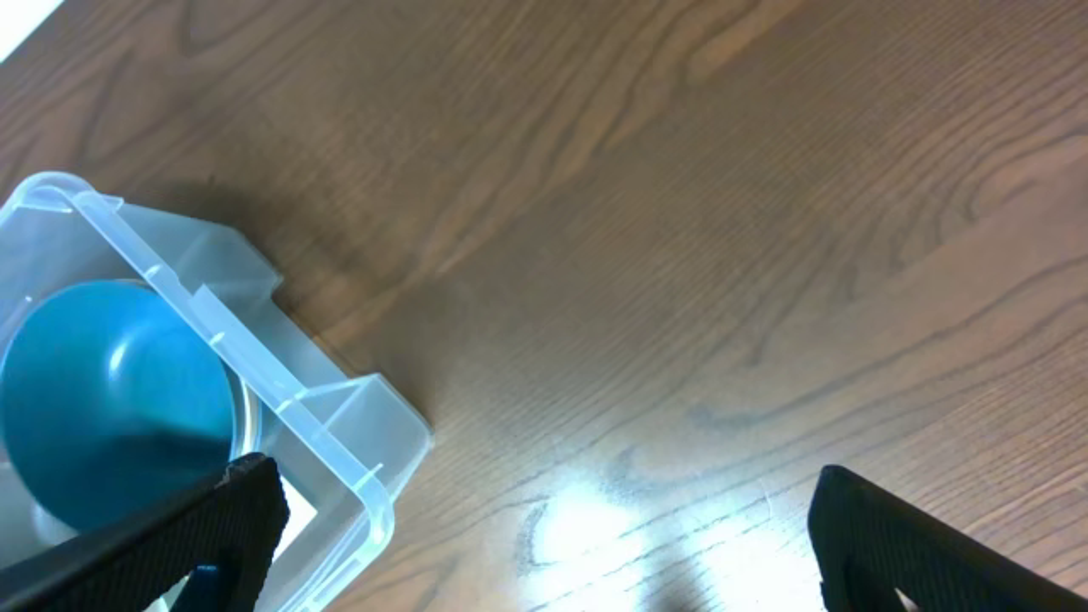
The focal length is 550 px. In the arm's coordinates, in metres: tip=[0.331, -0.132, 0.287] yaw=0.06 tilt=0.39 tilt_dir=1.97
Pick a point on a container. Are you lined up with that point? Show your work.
Container: pixel (345, 436)
Going straight down, the gripper lands at: (598, 329)
Gap right in the image ≈ -0.143 m
Gap up in the image ≈ -0.056 m
Image right, in the arm's axes = (cos(yaw), sin(yaw)) = (cos(0.06), sin(0.06)) = (0.998, 0.060)
Image up, in the arm's axes = (-sin(yaw), cos(yaw)) = (-0.060, 0.998)
Move = gap right × image right + gap up × image up = -0.143 × (0.998, 0.060) + (-0.056) × (-0.060, 0.998) = (-0.139, -0.064) m
New position = tip + move = (0.331, -0.132) + (-0.139, -0.064) = (0.192, -0.196) m
Length of the move = √((-0.139)² + (-0.064)²) = 0.153 m
Lined up (within 0.02 m)? 0.153 ≥ 0.02, so no
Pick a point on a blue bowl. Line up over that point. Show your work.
Blue bowl: pixel (114, 385)
Going straight down, the gripper lands at: (598, 329)
Gap right in the image ≈ -0.355 m
Gap up in the image ≈ -0.045 m
Image right, in the arm's axes = (cos(yaw), sin(yaw)) = (cos(0.06), sin(0.06)) = (0.998, 0.060)
Image up, in the arm's axes = (-sin(yaw), cos(yaw)) = (-0.060, 0.998)
Move = gap right × image right + gap up × image up = -0.355 × (0.998, 0.060) + (-0.045) × (-0.060, 0.998) = (-0.352, -0.066) m
New position = tip + move = (0.331, -0.132) + (-0.352, -0.066) = (-0.021, -0.198) m
Length of the move = √((-0.352)² + (-0.066)²) = 0.358 m
Already lined up (within 0.02 m)? 0.358 ≥ 0.02, so no
